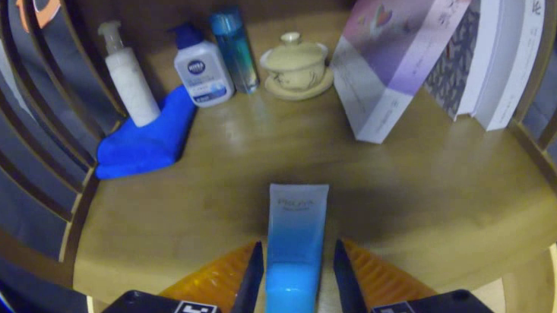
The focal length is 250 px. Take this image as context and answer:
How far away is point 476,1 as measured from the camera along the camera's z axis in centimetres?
10.2

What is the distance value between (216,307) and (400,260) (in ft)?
0.421

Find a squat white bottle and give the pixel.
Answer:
[201,69]

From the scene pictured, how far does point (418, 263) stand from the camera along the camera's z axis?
133 millimetres

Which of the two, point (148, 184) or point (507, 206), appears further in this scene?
point (148, 184)

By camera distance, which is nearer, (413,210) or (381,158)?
(413,210)

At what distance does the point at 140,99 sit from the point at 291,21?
240 mm

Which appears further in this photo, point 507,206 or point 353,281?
point 507,206

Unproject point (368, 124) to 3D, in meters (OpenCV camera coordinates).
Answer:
(0.077, -0.031, 0.198)

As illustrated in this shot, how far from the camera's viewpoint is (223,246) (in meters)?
0.179

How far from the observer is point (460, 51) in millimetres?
160

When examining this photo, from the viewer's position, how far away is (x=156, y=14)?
0.241 meters

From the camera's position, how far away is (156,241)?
192 mm

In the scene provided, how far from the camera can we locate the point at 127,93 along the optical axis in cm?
28.8

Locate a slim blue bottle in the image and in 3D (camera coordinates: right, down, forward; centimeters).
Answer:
(235, 49), at (-5.7, -15.2, 27.5)

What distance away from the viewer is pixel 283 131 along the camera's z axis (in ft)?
0.851

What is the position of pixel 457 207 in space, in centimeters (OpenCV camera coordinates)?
(13.9, 4.9, 15.0)

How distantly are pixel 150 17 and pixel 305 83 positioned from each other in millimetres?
243

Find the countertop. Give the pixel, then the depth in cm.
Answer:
(457, 197), 15.6 cm

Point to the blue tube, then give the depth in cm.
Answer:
(295, 250), 13.0 cm

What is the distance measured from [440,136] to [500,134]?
3.26 inches

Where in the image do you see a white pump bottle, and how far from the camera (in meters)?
[130, 76], 0.278 meters

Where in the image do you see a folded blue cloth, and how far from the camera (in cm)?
[144, 140], 26.8 cm
